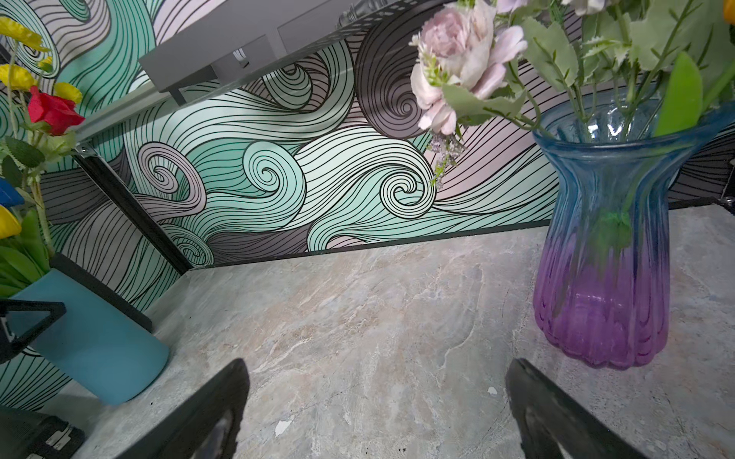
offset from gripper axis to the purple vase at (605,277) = 19.3 cm right, 4.5 cm down.
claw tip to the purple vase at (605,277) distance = 22.9 cm.
